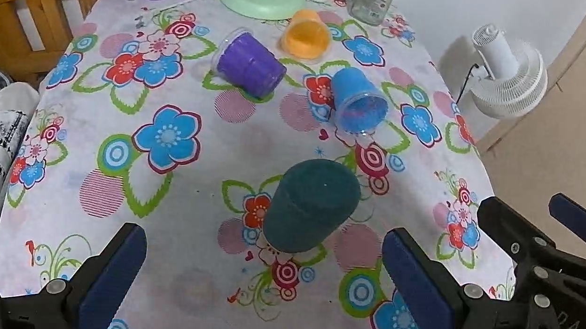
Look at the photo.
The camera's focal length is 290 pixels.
the purple cup seen at column 242, row 60 width (real) (meters) = 0.09
the blue cup seen at column 354, row 113 depth value (meters) = 0.40
range the orange cup seen at column 305, row 39 to the purple cup seen at column 242, row 60 (meters) = 0.15
